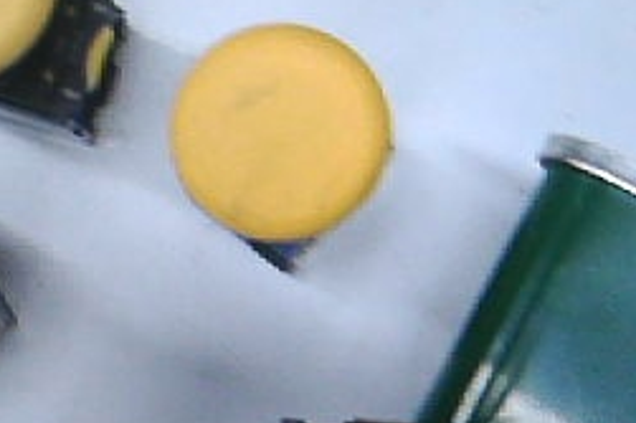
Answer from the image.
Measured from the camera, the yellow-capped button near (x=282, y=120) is 21.6 cm away.
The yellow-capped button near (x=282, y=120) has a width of 3.8 cm.
